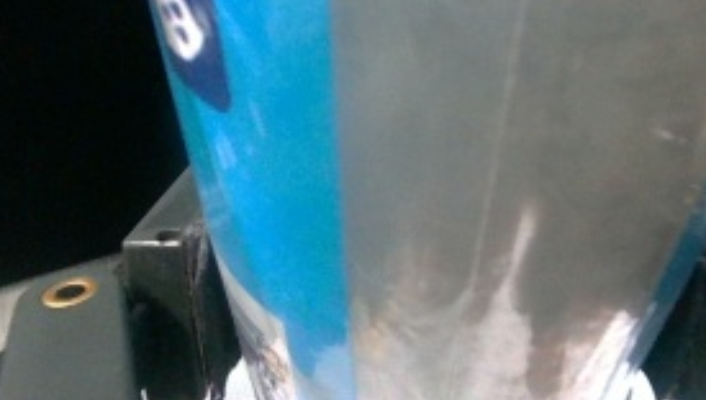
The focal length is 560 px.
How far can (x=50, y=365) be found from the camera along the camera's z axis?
5.9 cm

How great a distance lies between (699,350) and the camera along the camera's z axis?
7.6 cm

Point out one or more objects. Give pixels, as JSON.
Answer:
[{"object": "can", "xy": [491, 137]}]

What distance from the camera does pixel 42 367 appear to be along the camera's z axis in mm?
58

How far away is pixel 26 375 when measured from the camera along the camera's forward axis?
0.06m

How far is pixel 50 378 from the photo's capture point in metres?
0.06

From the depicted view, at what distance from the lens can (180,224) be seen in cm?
7.7
